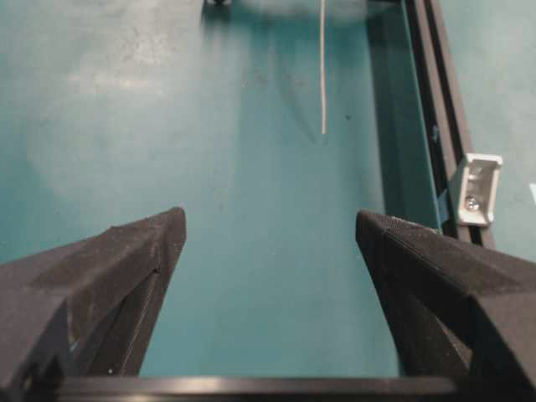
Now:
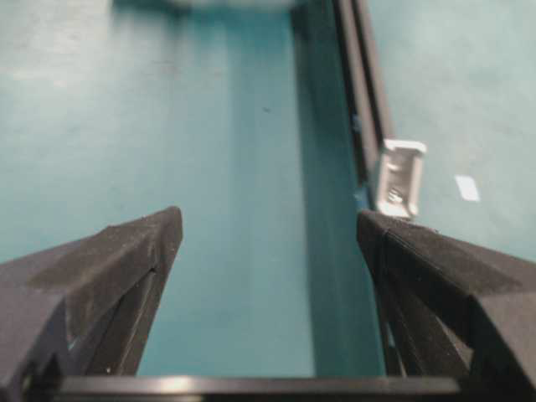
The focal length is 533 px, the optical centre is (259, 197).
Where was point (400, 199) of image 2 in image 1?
[477, 207]
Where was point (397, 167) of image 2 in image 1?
[475, 178]
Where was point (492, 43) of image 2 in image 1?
out of view
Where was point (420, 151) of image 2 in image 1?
[497, 163]
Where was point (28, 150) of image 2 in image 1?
[135, 155]
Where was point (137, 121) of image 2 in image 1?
[229, 128]
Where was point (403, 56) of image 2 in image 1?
[477, 63]
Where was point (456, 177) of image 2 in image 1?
[530, 184]
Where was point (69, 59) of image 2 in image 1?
[166, 70]
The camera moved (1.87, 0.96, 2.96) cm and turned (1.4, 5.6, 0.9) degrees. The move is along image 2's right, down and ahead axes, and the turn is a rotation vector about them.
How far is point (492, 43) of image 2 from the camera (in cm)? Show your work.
Same point in image 1: out of view, so can't triangulate
Depth by eye: about 43.3 cm
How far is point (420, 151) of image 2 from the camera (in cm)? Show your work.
Same point in image 1: (497, 163)
Lens distortion: small
With the camera's turn undone = (497, 163) rotated by (-1.4, -5.6, -0.9) degrees = (436, 174)
Parallax in y = 174 - 151 = 23 px
Pixels from centre = 174 - 197 = -23 px
Depth = (focal length * move down - pixels from centre * move ahead) / parallax = (533 * 0.96 - (-23) * 2.96) / 23 = (511.68 - (-68.08)) / 23 = 579.76 / 23 = 25.2 cm
